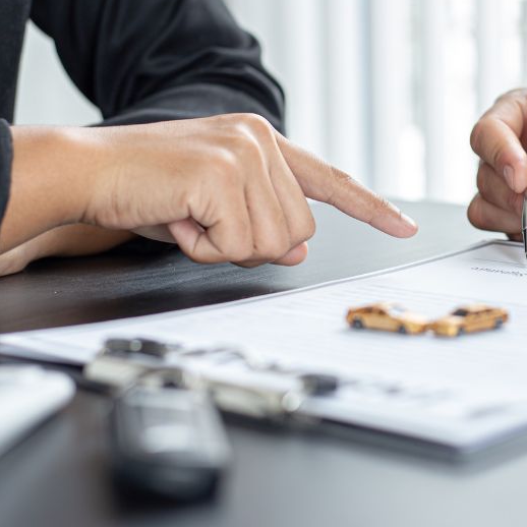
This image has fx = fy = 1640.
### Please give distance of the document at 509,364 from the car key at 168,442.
14.6 cm.

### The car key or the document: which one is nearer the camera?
The car key.

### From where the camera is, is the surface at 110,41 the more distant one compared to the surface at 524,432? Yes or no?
Yes.

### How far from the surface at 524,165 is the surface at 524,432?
32.4 cm.

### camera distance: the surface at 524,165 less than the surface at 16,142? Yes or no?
No.

